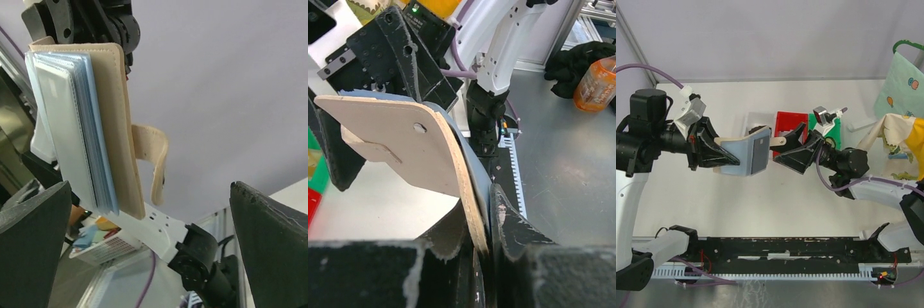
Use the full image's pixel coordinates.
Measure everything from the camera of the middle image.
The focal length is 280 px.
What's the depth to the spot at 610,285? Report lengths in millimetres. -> The estimated depth of the spot at 610,285 from the camera is 29 millimetres.
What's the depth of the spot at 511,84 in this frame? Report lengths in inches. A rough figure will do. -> The depth of the spot at 511,84 is 33 inches.
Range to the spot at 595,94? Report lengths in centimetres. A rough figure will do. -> The spot at 595,94 lies at roughly 75 centimetres from the camera.
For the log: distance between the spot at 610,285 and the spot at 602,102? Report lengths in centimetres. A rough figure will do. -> The spot at 602,102 lies at a distance from the spot at 610,285 of about 86 centimetres.
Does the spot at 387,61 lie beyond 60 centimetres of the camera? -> Nope
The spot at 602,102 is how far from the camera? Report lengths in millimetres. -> The spot at 602,102 lies at roughly 774 millimetres from the camera.
